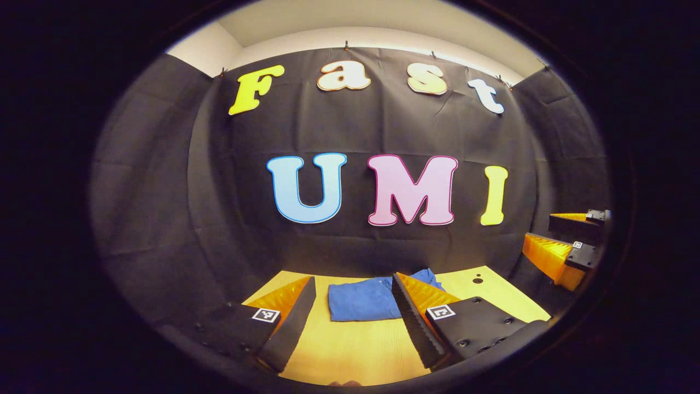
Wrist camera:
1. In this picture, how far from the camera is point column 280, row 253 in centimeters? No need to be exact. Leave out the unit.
77
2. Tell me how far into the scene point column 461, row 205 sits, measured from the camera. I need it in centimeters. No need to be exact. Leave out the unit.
63
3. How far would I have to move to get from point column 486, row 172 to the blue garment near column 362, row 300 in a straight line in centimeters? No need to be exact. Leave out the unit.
79
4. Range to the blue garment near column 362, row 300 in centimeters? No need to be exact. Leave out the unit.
56
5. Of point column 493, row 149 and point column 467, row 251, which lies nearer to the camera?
point column 493, row 149
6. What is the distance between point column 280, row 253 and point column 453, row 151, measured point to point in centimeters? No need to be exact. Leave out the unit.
94
